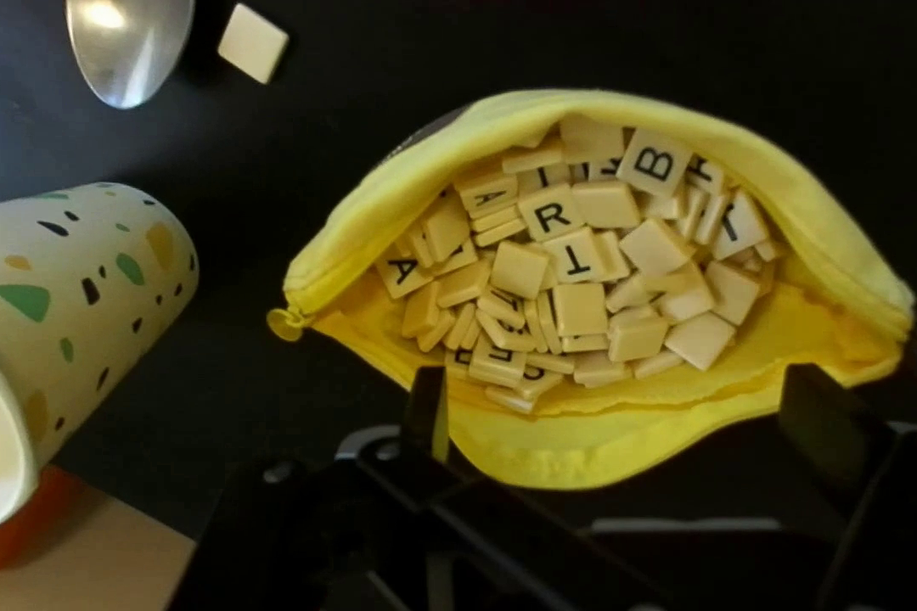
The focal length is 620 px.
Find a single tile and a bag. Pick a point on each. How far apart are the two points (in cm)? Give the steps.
Single tile: pixel (254, 44), depth ≈ 21.3 cm
Bag: pixel (599, 458), depth ≈ 20.8 cm
Difference in the image plane ≈ 18.3 cm
Depth difference = 21.3 − 20.8 = 0.5 cm
Total distance = √(difference in the image plane² + depth difference²) = √(18.3² + 0.5²) = 18.3 cm
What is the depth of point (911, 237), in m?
0.225
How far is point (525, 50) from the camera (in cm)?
21.0
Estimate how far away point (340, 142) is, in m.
0.228
